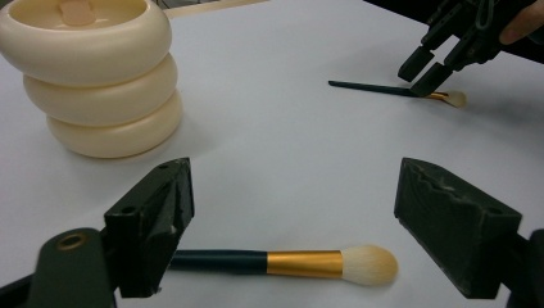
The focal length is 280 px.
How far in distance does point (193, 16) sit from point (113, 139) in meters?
0.323

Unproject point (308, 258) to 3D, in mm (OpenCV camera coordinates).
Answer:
(22, 63, 167)

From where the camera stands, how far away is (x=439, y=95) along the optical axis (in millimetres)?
339

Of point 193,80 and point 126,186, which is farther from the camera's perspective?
point 193,80

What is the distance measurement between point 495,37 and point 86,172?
0.367m

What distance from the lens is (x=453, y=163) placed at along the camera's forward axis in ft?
0.867

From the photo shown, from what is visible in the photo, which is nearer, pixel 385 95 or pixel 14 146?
pixel 14 146

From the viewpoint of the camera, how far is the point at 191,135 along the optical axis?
0.814 ft

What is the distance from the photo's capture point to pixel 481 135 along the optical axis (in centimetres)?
30.0

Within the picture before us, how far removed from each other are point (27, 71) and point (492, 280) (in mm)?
233

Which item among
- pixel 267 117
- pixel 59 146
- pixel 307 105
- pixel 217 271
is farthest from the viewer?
pixel 307 105

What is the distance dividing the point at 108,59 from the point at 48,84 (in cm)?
4.4

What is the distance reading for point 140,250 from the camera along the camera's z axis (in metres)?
0.064

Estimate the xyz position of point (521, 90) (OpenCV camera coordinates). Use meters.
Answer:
(0.341, -0.087, 0.377)

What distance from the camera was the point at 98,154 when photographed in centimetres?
20.8

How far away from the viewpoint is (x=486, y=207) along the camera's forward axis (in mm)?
66

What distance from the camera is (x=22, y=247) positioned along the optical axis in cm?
16.3

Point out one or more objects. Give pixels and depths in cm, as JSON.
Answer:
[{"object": "fluffy-tipped brush", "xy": [289, 263], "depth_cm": 16.5}]
